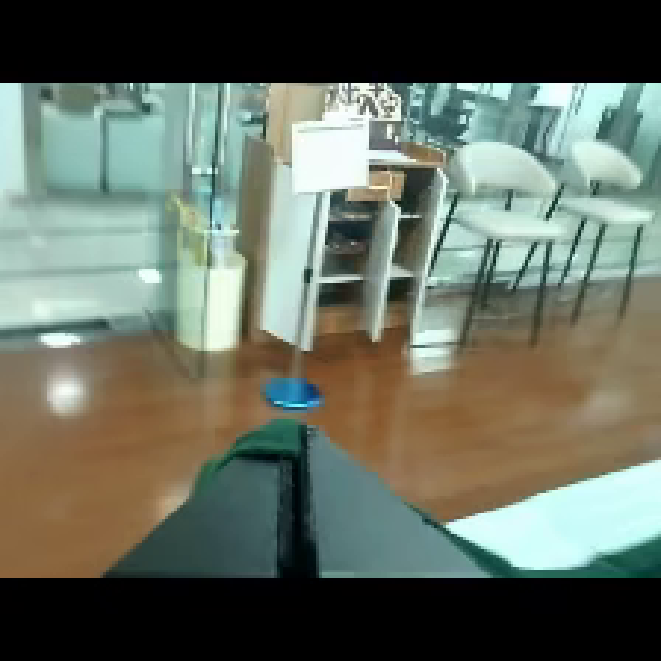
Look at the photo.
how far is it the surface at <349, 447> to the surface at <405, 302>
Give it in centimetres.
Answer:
99.0 cm
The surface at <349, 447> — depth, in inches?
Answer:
86.5 in
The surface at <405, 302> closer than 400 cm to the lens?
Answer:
yes
